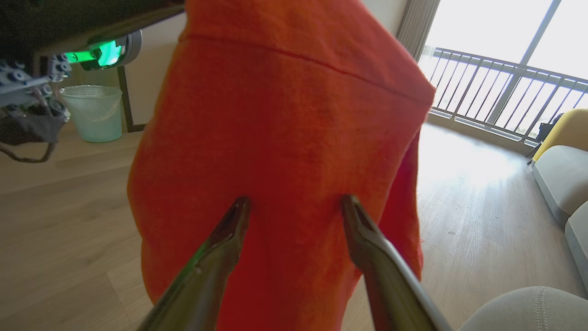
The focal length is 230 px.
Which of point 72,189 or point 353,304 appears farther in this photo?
point 72,189

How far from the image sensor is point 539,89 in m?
2.348

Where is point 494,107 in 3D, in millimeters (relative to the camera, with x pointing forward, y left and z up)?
(2653, -2411, 681)

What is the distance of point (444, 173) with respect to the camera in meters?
1.536

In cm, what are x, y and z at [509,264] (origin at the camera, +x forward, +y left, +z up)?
(86.1, -85.3, -39.5)

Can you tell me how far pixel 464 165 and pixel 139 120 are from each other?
2.255 meters

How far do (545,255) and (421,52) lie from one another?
2466mm

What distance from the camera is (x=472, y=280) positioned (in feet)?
2.504

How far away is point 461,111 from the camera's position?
2.868 meters

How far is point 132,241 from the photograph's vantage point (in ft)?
2.182

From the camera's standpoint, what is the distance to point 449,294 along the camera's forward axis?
696 mm

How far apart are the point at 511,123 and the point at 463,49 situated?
104.9 centimetres

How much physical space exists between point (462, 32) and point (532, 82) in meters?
0.934

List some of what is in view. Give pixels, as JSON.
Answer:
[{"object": "hanging cloth", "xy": [285, 115]}, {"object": "pale green waste bin", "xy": [93, 113]}]

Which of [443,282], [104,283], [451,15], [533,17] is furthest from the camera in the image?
[451,15]

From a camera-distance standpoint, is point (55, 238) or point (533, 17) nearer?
point (55, 238)

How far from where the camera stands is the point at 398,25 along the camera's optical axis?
2.714 meters

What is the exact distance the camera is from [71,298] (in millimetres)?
513
